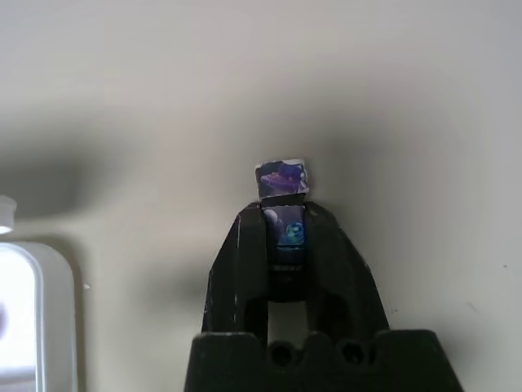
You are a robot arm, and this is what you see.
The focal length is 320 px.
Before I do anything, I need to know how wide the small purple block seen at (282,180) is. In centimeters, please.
1.7 centimeters
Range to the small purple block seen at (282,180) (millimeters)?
107 millimeters
